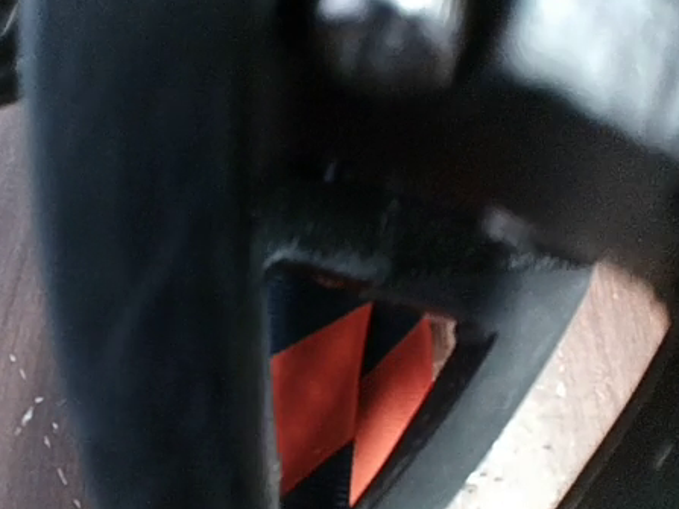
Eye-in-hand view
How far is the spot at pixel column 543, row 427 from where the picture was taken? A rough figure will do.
4in
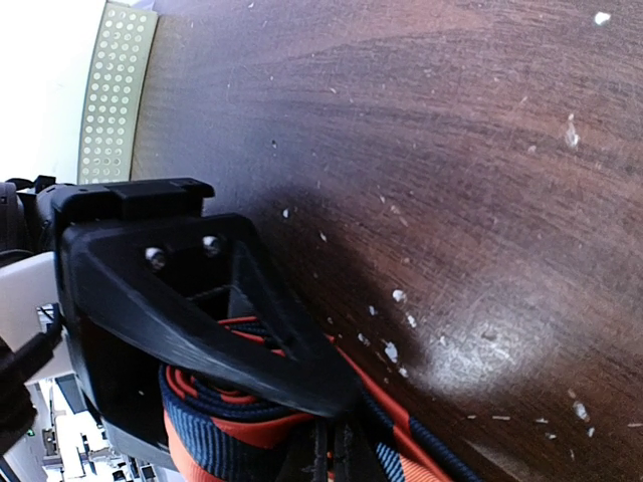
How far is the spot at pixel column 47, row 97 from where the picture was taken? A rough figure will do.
18in
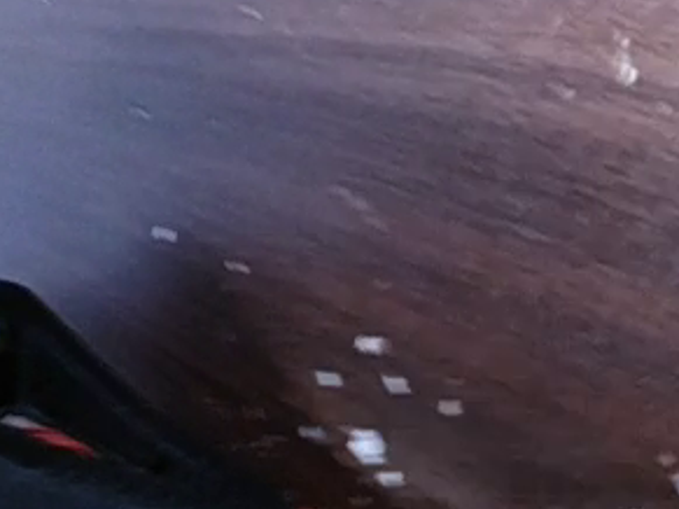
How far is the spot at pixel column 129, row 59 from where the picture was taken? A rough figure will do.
7in
